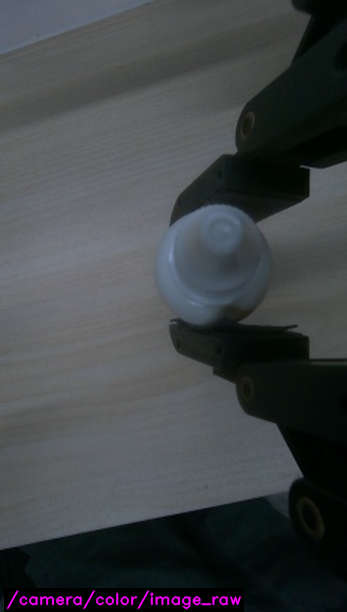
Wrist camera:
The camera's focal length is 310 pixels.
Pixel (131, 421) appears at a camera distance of 131 millimetres.
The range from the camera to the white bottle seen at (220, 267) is 73 millimetres.
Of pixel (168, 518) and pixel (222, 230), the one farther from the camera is pixel (168, 518).
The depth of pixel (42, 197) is 136 millimetres.
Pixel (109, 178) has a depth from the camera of 134 millimetres.
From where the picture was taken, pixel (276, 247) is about 128 millimetres away.
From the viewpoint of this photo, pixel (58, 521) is 132 millimetres away.
